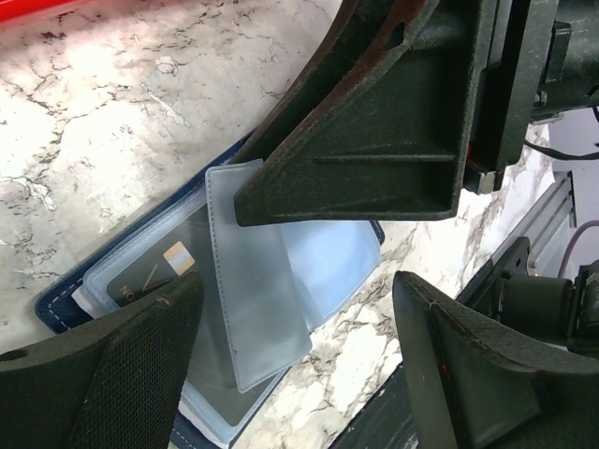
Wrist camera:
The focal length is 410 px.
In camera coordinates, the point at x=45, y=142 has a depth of 13.4 centimeters.
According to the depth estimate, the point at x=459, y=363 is 8.3 centimeters from the camera.
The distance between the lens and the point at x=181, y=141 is 16.7 centimeters.
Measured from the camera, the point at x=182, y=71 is 16.7 centimeters away.
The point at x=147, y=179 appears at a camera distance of 15.7 centimeters.
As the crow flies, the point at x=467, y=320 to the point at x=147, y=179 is 12.3 centimeters.
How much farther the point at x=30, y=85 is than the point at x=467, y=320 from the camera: 3.8 centimeters.
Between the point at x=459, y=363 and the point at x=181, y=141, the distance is 13.3 centimeters.
